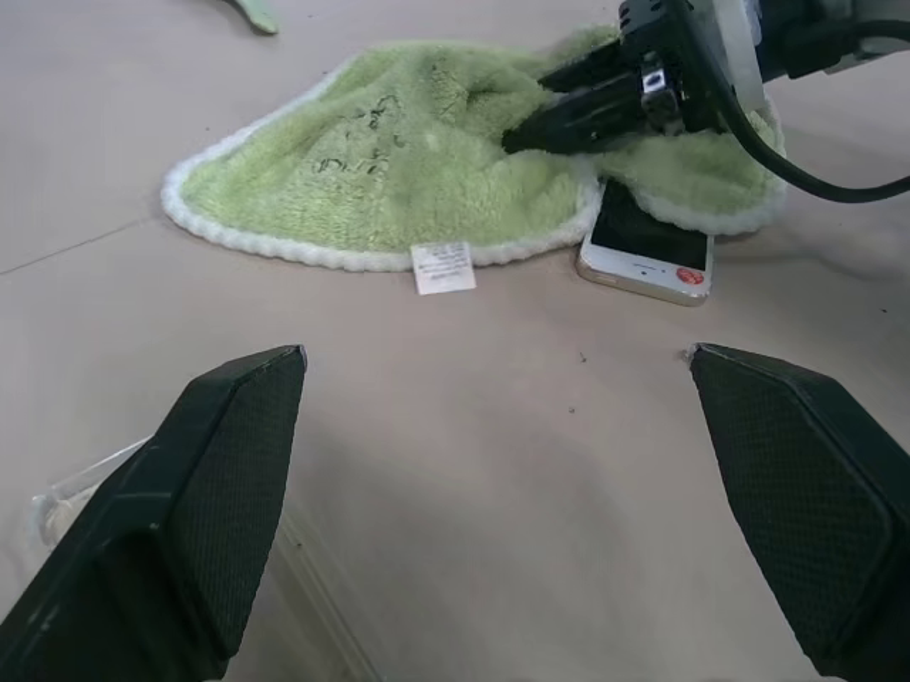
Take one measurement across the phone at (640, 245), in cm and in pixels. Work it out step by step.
Actual size ~ 5.2 cm
Endpoints: (595, 227), (711, 274)
Size in the image = sqrt((711 - 595)**2 + (274 - 227)**2) = 125 px
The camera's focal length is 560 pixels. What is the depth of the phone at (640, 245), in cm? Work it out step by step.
Distance from the camera = focal length * actual size / size in the image = 560 * 5.2 / 125 = 23.3 cm
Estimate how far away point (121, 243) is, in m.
0.238
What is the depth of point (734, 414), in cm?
8.7
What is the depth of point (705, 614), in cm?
14.2
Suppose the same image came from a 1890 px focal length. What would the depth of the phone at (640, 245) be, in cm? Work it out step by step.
Distance from the camera = focal length * actual size / size in the image = 1890 * 5.2 / 125 = 78.6 cm
